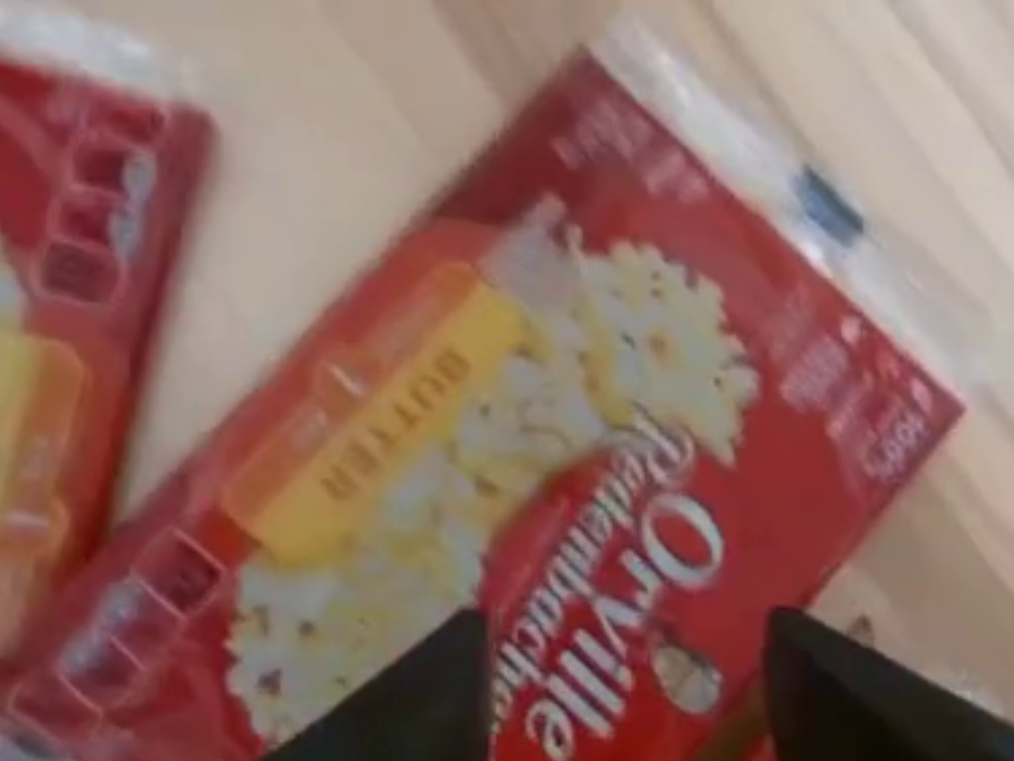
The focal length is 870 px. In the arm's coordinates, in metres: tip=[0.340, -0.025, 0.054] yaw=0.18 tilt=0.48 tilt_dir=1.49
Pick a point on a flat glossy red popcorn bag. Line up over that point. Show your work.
Flat glossy red popcorn bag: pixel (505, 487)
Spot straight below the gripper: (577, 620)
Offset right in the picture ≈ -0.014 m
Offset up in the picture ≈ 0.025 m
Picture right, in the arm's axes = (cos(yaw), sin(yaw)) = (cos(0.18), sin(0.18)) = (0.984, 0.179)
Picture up, in the arm's axes = (-sin(yaw), cos(yaw)) = (-0.179, 0.984)
Move = offset right × picture right + offset up × picture up = -0.014 × (0.984, 0.179) + 0.025 × (-0.179, 0.984) = (-0.018, 0.022) m
Target = tip + move = (0.340, -0.025) + (-0.018, 0.022) = (0.322, -0.003) m
Length of the move = √((-0.018)² + 0.022²) = 0.028 m
Lined up to begin with (within 0.02 m)? 0.028 ≥ 0.02, so no
